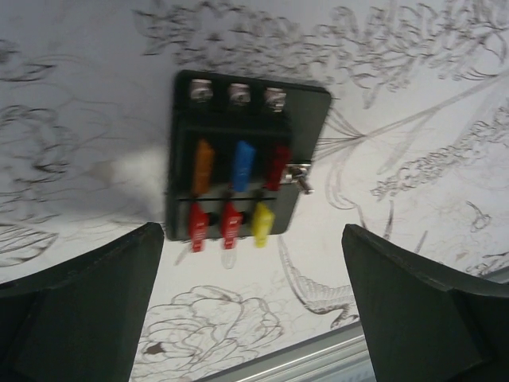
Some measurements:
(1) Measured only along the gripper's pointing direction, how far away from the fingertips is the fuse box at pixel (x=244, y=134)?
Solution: 11 millimetres.
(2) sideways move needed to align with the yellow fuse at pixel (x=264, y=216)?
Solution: Right by 11 millimetres.
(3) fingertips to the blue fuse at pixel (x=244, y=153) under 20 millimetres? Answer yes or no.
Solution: No.
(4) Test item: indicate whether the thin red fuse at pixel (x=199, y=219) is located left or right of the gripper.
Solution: Left.
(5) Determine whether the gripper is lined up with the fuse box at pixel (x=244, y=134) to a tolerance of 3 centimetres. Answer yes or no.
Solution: No.
